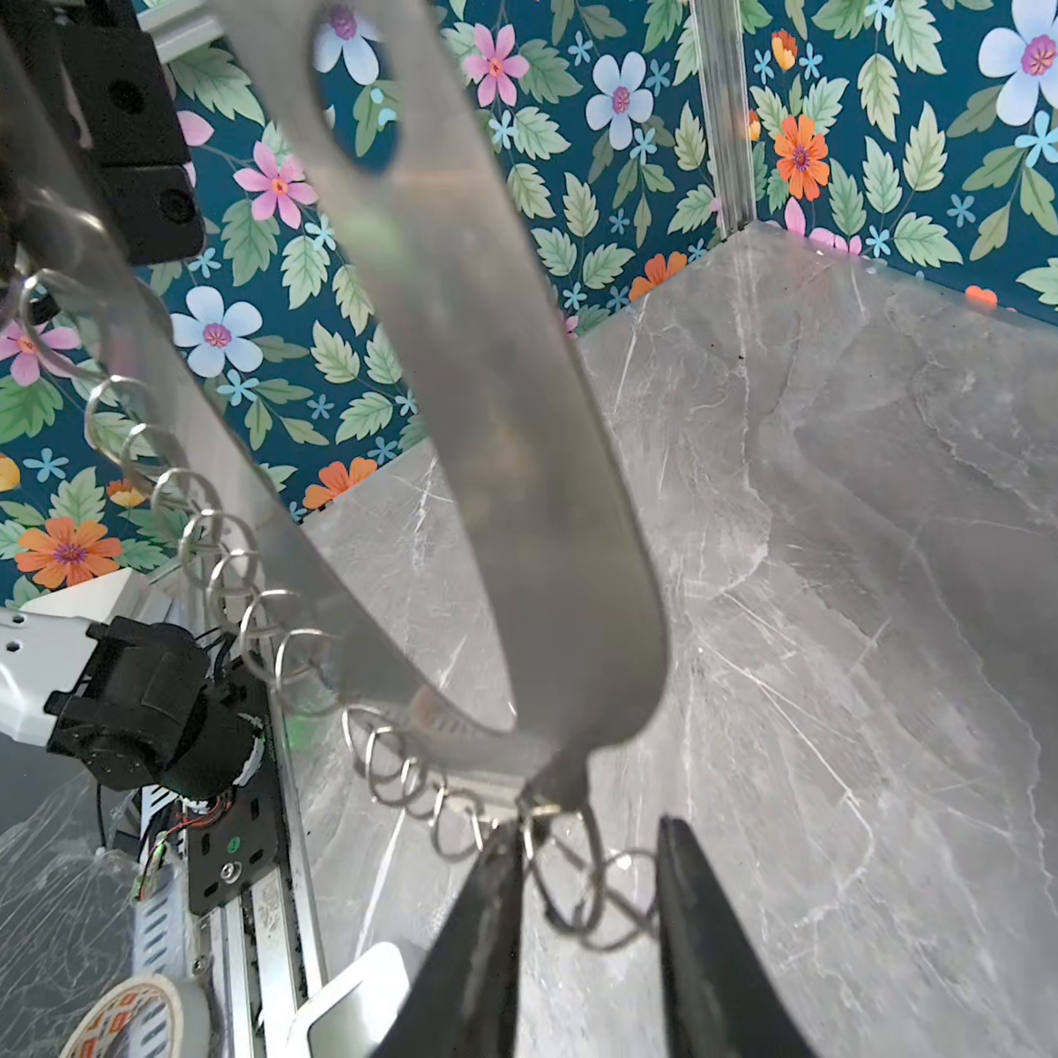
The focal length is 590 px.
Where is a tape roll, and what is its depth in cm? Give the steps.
Location: (125, 1004)
Edges: (85, 1016), (208, 1016)
Apparent size = 208 - 85 = 123 px
Real size ≈ 7.9 cm
Distance = focal length · real size / apparent size = 590 · 7.9 / 123 = 37.9 cm
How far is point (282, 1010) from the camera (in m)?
0.36
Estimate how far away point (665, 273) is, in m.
0.83
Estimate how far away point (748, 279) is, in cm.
69.4
